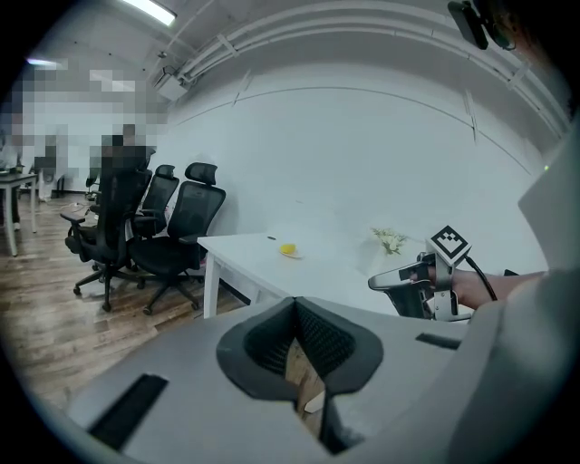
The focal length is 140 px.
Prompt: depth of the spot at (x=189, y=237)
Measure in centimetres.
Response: 79.0 cm

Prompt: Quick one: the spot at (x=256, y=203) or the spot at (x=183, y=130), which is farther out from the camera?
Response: the spot at (x=183, y=130)

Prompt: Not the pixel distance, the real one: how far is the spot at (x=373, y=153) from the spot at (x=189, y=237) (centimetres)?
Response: 139.2 cm

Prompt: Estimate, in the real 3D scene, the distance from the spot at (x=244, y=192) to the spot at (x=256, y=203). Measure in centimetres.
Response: 18.6 cm

